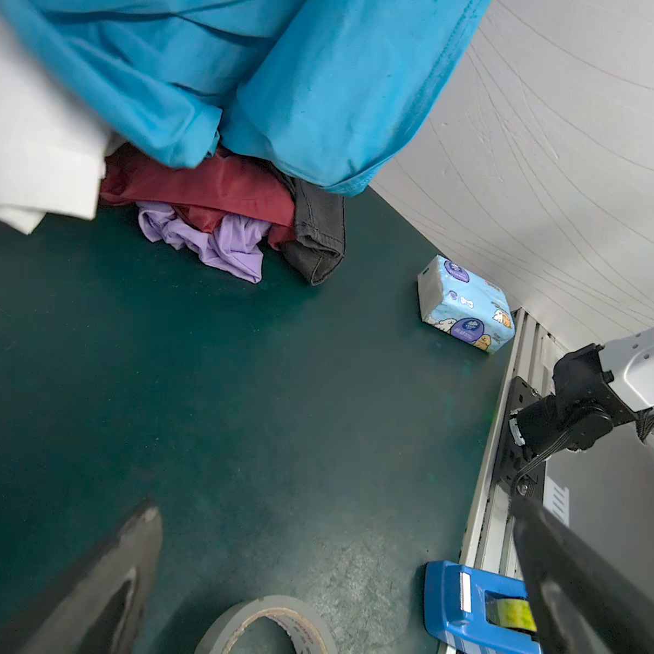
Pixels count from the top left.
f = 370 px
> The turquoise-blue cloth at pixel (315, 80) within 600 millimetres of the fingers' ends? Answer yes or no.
Yes.
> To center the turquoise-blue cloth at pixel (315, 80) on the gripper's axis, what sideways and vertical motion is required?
12 millimetres left, 112 millimetres up.
